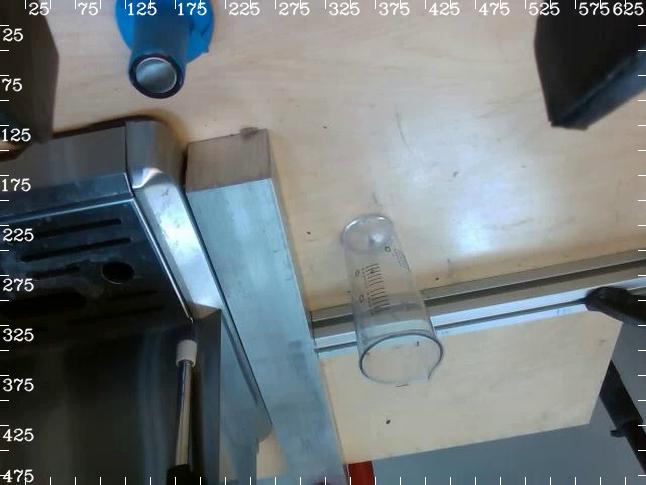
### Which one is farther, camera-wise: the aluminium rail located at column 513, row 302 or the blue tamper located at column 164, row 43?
the aluminium rail

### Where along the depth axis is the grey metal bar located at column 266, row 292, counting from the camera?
41.8 cm

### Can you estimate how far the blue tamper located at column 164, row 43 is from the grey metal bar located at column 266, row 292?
19.1 cm

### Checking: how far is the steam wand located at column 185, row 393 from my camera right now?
37.3 cm

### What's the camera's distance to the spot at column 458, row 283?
51.5 cm

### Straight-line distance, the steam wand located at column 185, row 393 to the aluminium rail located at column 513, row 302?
27.2 cm

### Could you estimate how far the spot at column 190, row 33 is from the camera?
31.9 cm

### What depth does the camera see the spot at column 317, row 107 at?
38.4 cm

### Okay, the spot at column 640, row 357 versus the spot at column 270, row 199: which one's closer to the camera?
the spot at column 270, row 199

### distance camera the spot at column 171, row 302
40.5 cm

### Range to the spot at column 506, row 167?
43.5 cm

